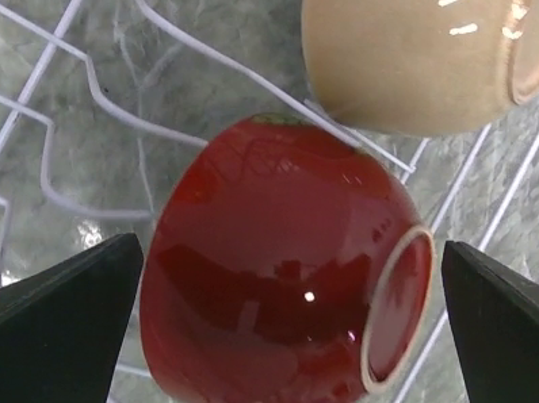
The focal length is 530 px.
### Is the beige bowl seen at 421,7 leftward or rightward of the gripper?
right

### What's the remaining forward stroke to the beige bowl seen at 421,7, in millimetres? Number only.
61

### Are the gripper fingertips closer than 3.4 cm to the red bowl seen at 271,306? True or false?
True.

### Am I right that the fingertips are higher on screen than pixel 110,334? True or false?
True.

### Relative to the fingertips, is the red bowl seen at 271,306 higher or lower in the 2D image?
Lower.

